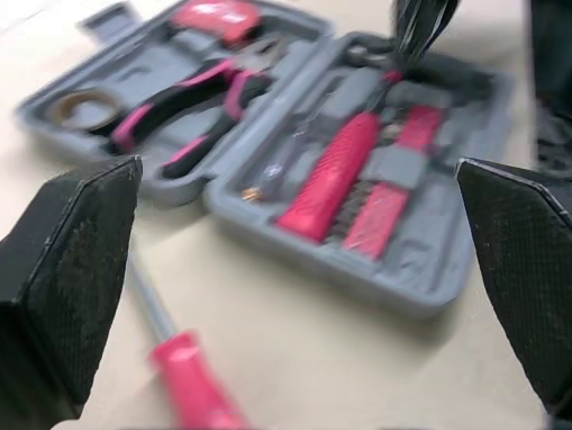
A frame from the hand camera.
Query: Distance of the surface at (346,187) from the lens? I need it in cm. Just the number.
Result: 22
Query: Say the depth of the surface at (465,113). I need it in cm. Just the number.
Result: 28
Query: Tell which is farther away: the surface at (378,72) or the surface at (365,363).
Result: surface at (378,72)
